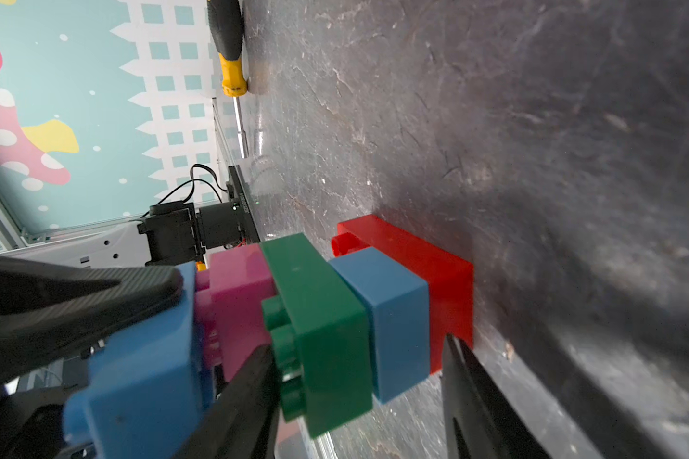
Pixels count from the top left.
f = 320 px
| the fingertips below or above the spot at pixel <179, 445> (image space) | above |
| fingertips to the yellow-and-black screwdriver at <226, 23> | 32 cm |
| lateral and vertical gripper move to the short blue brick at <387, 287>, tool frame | right: 1 cm / up: 2 cm |
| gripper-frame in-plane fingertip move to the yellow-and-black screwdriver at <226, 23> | left: 13 cm / up: 8 cm |
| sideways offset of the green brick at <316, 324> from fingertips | left: 1 cm |
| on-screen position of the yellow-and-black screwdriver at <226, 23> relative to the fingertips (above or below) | above |
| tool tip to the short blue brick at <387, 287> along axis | 1 cm |
